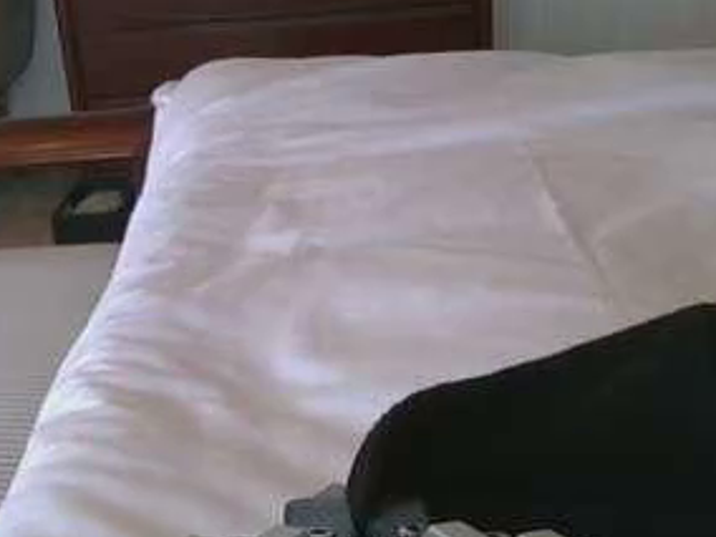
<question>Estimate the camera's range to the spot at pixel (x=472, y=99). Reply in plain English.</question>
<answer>The range from the camera to the spot at pixel (x=472, y=99) is 96.7cm.</answer>
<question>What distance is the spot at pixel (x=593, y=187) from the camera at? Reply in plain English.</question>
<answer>Seen from the camera, the spot at pixel (x=593, y=187) lies at a depth of 71.4cm.</answer>
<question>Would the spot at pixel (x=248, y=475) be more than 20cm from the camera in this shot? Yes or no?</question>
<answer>Yes.</answer>
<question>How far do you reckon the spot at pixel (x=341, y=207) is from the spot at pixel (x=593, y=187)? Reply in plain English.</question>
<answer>distance from the spot at pixel (x=341, y=207) to the spot at pixel (x=593, y=187) is roughly 17.9cm</answer>
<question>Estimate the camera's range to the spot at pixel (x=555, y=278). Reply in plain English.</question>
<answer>The spot at pixel (x=555, y=278) sits 56.7cm from the camera.</answer>
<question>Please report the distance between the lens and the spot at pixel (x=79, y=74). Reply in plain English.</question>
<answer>Measured from the camera, the spot at pixel (x=79, y=74) is 264.4cm away.</answer>
